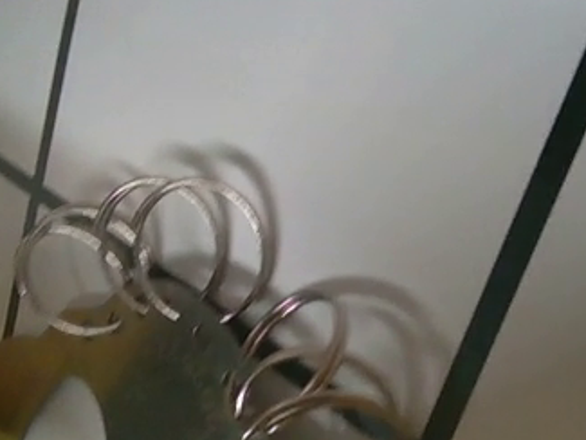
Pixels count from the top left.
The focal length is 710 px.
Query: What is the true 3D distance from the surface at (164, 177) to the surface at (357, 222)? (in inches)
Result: 1.6 inches
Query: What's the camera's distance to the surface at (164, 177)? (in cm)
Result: 12.5 centimetres
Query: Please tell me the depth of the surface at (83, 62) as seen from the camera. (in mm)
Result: 140 millimetres
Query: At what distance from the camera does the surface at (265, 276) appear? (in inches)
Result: 4.3 inches
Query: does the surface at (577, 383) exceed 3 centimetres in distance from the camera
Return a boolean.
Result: True
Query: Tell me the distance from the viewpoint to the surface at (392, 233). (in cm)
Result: 9.6 centimetres
